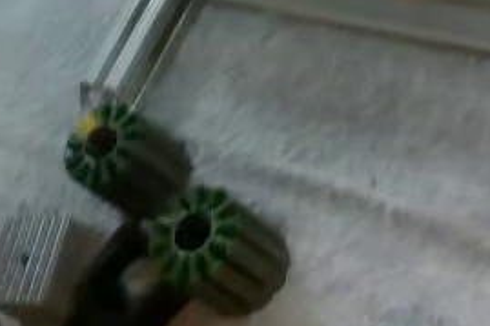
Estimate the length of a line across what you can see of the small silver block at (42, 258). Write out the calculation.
Actual size: about 4.7 cm
Edges: (17, 317), (62, 214)
Size in pixels = sqrt((62 - 17)^2 + (317 - 214)^2) = 112 px
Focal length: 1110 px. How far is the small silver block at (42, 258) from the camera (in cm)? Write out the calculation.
Depth = focal length * actual size / size in pixels = 1110 * 4.7 / 112 = 46.6 cm
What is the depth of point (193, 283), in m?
0.401
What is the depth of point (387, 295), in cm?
39.9
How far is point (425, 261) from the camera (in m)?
0.397
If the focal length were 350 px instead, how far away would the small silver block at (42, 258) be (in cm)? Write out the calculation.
Depth = focal length * actual size / size in pixels = 350 * 4.7 / 112 = 14.7 cm
